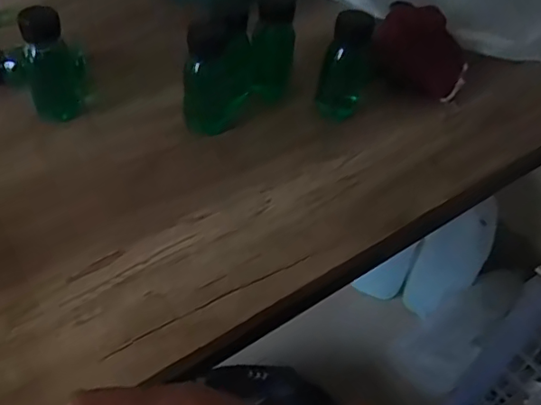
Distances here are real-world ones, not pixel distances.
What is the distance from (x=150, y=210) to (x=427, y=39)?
32.1 centimetres

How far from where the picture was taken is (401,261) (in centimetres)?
125.4

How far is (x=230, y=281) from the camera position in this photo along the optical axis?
40.0 cm

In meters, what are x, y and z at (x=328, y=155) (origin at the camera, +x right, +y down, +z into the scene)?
(0.050, -0.041, 0.504)

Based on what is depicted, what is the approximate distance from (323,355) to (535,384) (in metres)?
0.403

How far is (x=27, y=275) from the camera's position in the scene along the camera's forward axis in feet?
1.307

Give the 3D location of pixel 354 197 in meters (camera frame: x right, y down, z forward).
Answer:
(0.068, -0.004, 0.475)

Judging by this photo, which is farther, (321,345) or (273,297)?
(321,345)

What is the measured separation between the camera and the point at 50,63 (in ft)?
1.561

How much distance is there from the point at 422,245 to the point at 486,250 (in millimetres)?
124

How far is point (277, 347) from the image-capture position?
1.090 meters

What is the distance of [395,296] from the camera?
51.58 inches

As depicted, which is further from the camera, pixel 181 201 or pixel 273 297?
pixel 181 201

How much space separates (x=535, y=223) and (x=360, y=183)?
102.3cm

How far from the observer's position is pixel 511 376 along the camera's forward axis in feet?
2.768

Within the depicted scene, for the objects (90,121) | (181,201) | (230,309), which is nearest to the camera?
(230,309)

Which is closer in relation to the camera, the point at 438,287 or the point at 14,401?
the point at 14,401

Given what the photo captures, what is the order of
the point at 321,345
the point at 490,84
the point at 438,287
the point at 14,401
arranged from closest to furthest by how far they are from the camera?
1. the point at 14,401
2. the point at 490,84
3. the point at 321,345
4. the point at 438,287

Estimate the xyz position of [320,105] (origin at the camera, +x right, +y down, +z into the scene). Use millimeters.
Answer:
(45, -88, 534)

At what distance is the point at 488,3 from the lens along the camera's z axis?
0.619 m

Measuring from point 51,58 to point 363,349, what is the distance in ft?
2.910

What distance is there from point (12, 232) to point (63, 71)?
152 millimetres

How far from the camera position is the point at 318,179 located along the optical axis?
48.3 centimetres
